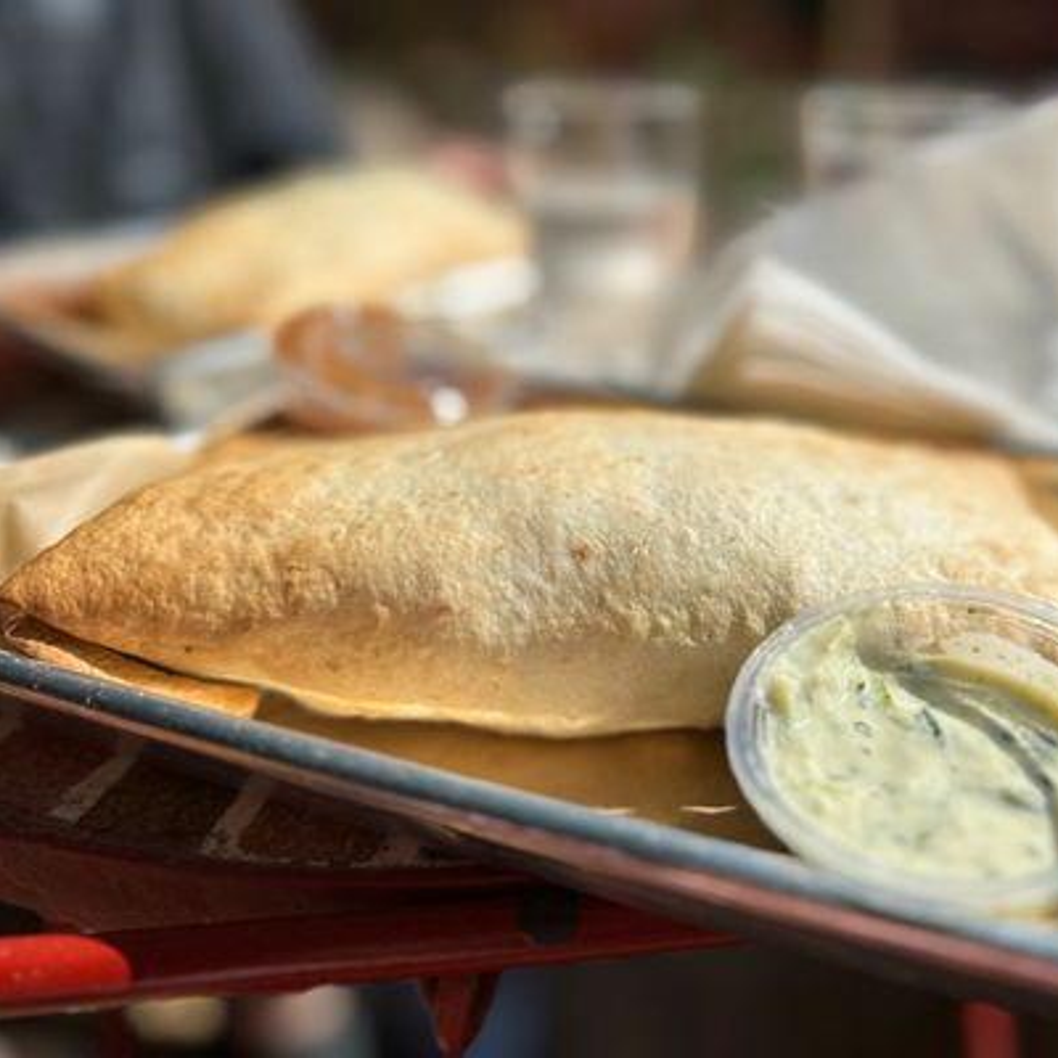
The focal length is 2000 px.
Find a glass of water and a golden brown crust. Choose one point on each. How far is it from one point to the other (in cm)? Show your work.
Glass of water: at (604, 218), depth ≈ 72.4 cm
Golden brown crust: at (300, 249), depth ≈ 66.3 cm
Offset in the image plane ≈ 10.0 cm
Depth offset = 72.4 − 66.3 = 6.1 cm
Total distance = √(offset in the image plane² + depth offset²) = √(10.0² + 6.1²) = 11.7 cm
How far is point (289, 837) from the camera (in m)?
0.412
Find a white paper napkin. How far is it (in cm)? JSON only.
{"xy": [935, 297], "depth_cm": 55.0}
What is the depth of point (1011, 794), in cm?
38.6
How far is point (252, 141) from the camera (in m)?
0.954
